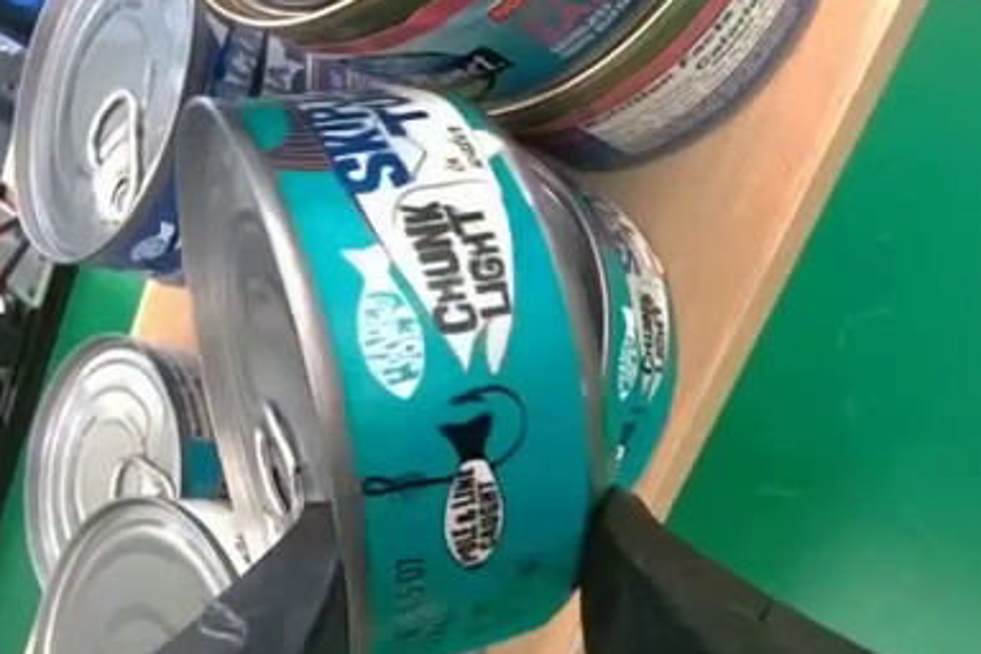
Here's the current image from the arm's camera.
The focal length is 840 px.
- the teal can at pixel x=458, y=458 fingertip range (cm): 2.0
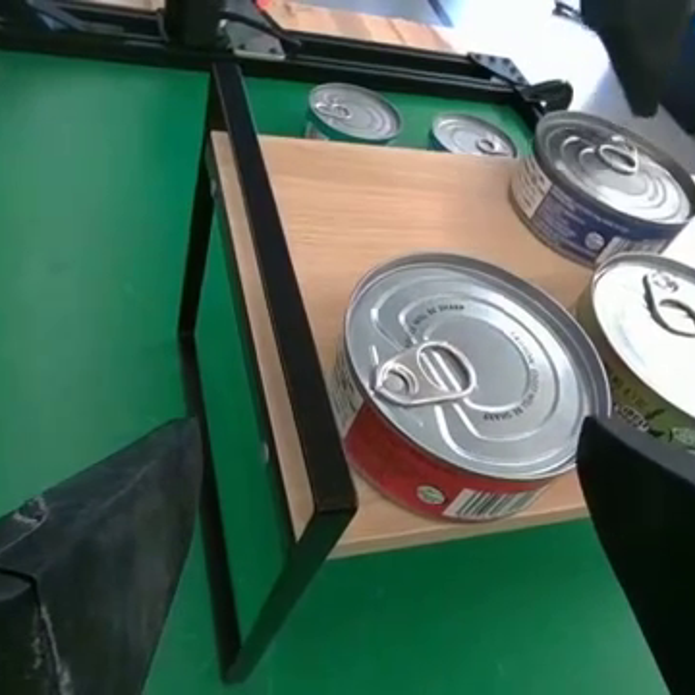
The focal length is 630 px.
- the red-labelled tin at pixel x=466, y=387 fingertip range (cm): 7.8
